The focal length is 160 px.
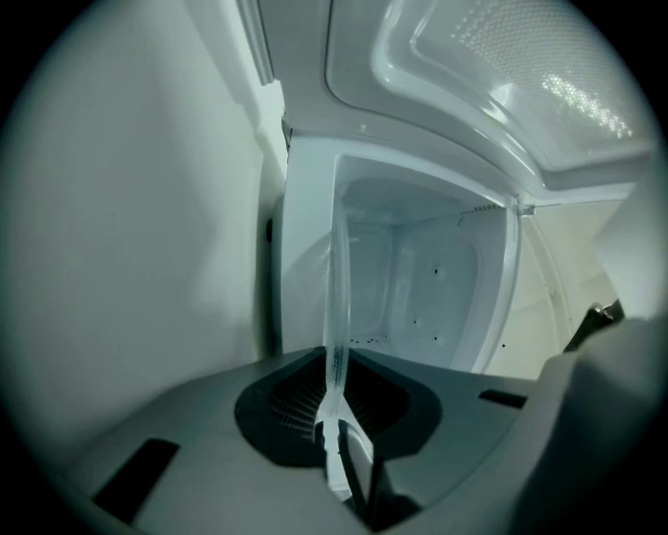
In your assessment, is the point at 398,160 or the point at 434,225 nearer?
the point at 398,160

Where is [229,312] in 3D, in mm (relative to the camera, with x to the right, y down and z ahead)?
(-52, 22, 68)

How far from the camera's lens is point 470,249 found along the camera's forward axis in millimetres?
159

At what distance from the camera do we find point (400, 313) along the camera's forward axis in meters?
0.338

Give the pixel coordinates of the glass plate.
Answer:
[337, 333]

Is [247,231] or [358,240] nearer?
[247,231]

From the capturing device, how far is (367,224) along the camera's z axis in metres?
0.334

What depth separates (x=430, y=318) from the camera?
248mm

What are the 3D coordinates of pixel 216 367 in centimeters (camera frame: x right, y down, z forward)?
(-5.2, 4.4, 5.3)

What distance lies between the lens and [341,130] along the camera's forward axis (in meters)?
0.068

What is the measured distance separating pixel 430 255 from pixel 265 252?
0.264 meters

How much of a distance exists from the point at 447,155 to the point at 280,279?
127 millimetres

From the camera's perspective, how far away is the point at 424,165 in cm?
8.5

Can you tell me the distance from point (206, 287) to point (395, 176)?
0.129 m

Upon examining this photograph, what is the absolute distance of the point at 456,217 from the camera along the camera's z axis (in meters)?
0.174

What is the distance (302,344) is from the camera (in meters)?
0.089

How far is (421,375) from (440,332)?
211mm

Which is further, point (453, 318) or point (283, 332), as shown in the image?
point (453, 318)
